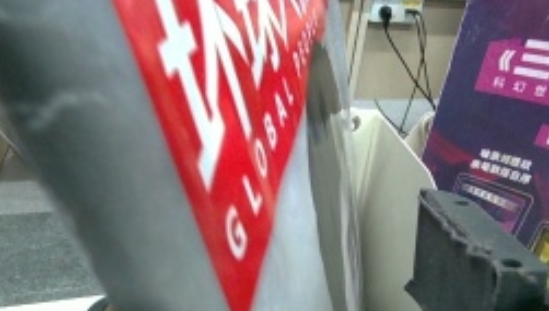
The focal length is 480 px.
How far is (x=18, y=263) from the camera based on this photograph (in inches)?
50.32

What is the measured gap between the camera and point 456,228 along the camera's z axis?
0.090 meters

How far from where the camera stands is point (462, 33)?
0.760ft

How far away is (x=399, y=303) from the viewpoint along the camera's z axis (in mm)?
225

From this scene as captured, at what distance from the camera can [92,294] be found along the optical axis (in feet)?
3.941

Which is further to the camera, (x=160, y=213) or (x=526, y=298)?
(x=526, y=298)

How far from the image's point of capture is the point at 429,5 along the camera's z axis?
152.9 cm

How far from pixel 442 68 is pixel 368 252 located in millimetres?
1540

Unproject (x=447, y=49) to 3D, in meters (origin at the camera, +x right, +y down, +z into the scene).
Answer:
(0.588, -0.359, 1.621)

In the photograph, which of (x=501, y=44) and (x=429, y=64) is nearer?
(x=501, y=44)

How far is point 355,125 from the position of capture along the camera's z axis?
25.4cm

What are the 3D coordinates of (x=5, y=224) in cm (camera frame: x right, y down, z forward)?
(-79.6, 20.6, 141.9)

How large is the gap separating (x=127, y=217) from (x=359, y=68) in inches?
63.42

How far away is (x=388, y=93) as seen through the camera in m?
1.663

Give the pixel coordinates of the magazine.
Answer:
(191, 150)

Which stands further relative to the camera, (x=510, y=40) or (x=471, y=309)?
(x=510, y=40)

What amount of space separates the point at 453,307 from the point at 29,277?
53.71 inches
